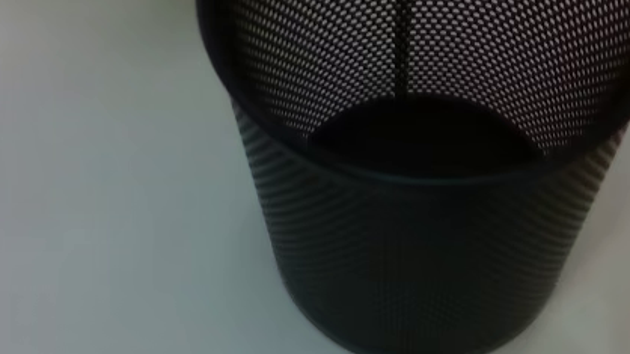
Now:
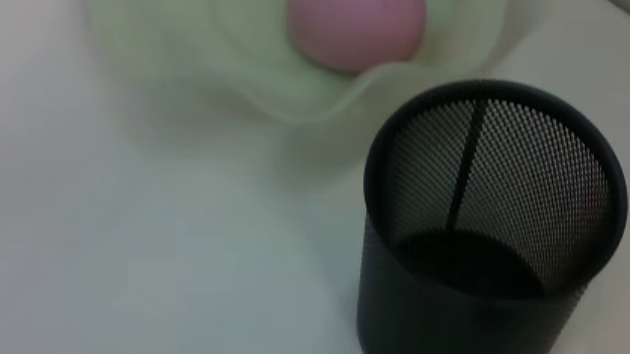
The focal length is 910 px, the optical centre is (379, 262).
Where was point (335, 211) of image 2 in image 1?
hidden
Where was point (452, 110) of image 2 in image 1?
out of view
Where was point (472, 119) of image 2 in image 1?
out of view
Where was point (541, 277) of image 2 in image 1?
[544, 147]
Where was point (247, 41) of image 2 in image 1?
out of view
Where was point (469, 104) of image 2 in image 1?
out of view
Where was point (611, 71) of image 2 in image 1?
out of view
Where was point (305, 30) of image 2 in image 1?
out of view
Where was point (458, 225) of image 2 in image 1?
[412, 87]
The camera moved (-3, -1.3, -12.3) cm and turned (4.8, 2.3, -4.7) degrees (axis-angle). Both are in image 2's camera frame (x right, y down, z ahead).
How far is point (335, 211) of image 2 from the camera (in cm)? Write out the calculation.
Match in image 1: hidden, so can't triangulate
Estimated depth ≈ 39.4 cm
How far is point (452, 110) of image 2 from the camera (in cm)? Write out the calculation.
Match in image 1: out of view, so can't triangulate
Estimated depth ≈ 31.0 cm
